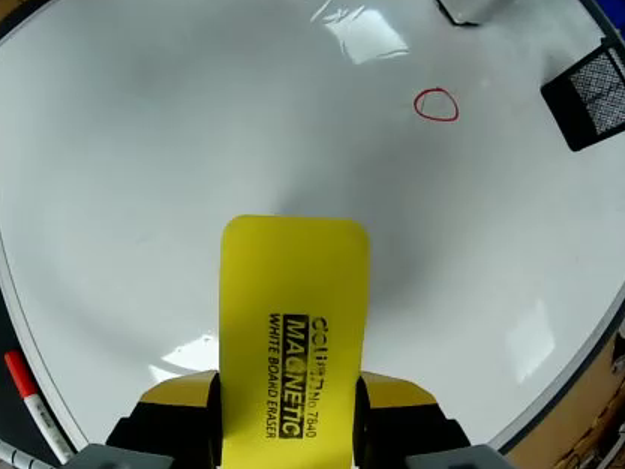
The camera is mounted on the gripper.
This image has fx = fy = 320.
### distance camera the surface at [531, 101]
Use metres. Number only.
0.222

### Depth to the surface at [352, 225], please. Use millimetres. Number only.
96

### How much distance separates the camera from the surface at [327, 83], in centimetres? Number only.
19.7

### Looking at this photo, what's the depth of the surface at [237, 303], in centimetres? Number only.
9.0

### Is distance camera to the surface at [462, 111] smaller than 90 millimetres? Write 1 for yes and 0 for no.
0

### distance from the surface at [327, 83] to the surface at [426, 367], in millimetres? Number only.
199

